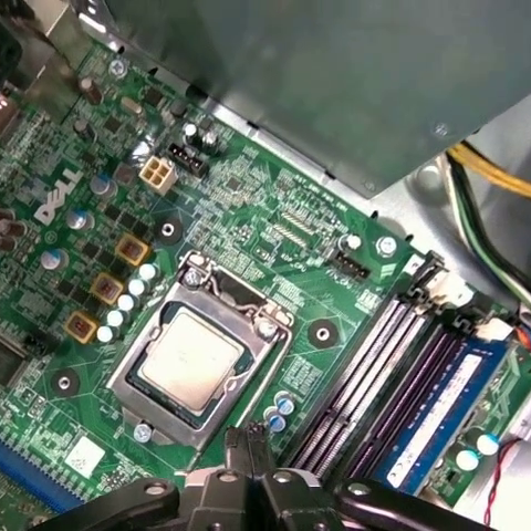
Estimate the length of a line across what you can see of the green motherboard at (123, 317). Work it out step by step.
Physical size ≈ 15.9 cm
Endpoints: (31, 461), (240, 135)
Size in the image = √((240 - 31)² + (461 - 135)²) = 387 px
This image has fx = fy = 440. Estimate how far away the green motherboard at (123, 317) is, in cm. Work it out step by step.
Depth = focal length × physical size / size in the image = 440 × 15.9 / 387 = 18.1 cm
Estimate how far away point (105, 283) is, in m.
0.172
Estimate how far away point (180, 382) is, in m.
0.171
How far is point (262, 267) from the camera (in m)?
0.178
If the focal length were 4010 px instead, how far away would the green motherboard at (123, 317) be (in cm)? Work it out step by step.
Depth = focal length × physical size / size in the image = 4010 × 15.9 / 387 = 164.8 cm
